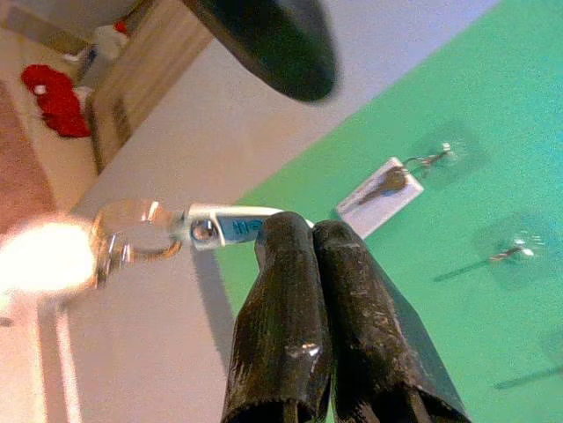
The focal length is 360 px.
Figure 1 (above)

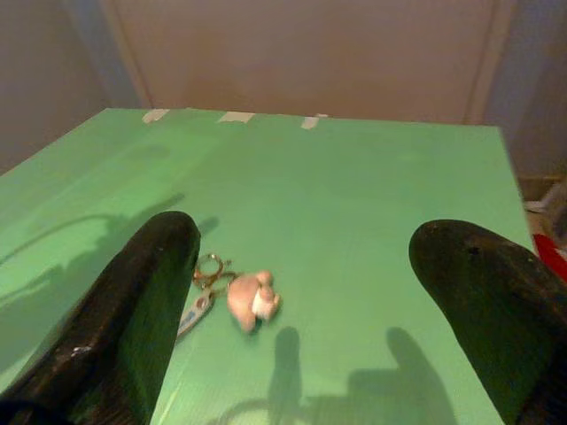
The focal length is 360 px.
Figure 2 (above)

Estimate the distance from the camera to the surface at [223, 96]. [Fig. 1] 527 mm
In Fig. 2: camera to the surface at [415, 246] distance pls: 101 mm
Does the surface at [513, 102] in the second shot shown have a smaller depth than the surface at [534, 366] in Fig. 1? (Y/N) N
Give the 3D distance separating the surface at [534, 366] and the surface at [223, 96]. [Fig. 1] 476 mm
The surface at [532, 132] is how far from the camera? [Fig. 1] 290 mm
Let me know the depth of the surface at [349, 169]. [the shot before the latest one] 375 mm
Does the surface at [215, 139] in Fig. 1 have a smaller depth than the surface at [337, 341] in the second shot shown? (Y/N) N
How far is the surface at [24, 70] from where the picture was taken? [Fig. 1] 1026 mm
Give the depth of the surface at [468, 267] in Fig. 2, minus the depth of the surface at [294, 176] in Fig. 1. -340 mm
